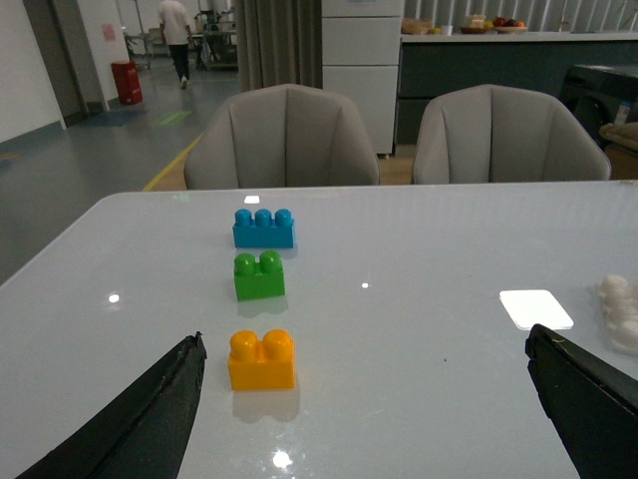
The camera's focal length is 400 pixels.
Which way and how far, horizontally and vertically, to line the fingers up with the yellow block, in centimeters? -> 6.3 centimeters to the left / 21.5 centimeters down.
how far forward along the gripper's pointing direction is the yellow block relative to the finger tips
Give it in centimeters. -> 19.6 centimeters.
